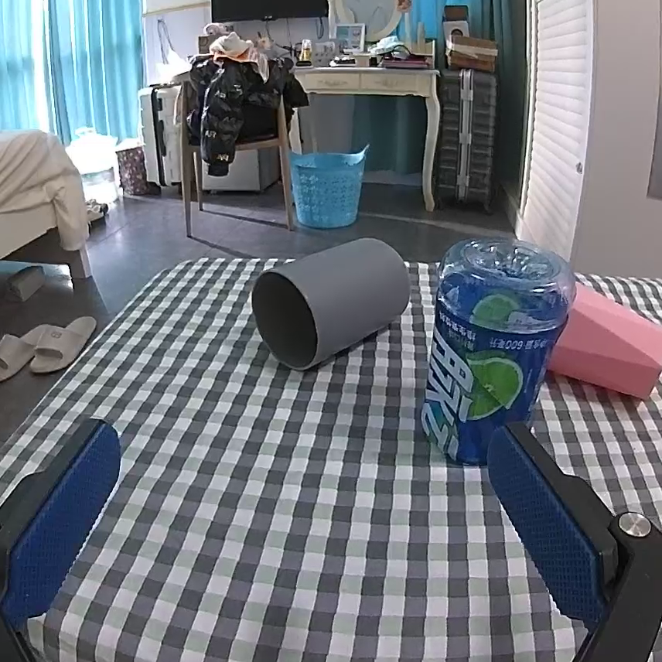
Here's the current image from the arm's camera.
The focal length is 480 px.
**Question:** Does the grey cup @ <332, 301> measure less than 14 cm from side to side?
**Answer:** Yes.

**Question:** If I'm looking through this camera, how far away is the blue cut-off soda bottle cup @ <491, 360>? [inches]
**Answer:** 8.2 in.

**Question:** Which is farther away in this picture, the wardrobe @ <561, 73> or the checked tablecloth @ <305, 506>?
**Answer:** The wardrobe.

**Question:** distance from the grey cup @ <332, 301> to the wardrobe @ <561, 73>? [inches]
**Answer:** 56.6 in.

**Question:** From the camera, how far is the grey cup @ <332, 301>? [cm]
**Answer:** 30.2 cm.

